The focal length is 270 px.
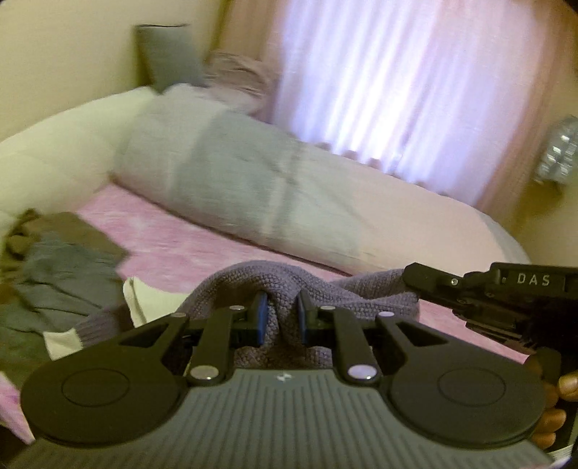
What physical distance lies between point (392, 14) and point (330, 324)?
6.323 feet

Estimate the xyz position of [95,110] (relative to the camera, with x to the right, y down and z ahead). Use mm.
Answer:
(-649, -403, 684)

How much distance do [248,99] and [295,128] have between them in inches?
16.64

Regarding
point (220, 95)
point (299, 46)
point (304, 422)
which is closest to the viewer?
point (304, 422)

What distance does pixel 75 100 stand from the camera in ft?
2.191

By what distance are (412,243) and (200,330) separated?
88.7cm

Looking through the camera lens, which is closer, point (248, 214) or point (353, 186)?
point (248, 214)

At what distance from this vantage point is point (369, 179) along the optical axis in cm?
113.5

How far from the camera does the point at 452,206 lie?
1.227m

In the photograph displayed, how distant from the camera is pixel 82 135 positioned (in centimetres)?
62.8

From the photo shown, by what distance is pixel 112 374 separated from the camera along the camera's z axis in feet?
0.166

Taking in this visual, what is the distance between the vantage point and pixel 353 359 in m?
0.065

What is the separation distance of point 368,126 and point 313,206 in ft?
3.775

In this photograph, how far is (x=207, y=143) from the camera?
81.7 cm

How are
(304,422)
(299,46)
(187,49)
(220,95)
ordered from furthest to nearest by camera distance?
(299,46) > (220,95) > (187,49) > (304,422)

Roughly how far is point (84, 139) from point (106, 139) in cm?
9.6

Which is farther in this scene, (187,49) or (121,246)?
(187,49)

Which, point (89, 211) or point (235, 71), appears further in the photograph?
point (235, 71)

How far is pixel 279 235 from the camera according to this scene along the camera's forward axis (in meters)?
0.756

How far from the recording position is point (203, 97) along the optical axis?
0.967m

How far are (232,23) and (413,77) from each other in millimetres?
1262

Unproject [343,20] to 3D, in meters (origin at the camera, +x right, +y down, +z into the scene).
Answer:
(0.377, -1.330, 1.309)

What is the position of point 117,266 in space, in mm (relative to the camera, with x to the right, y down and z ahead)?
(-418, 98, 573)
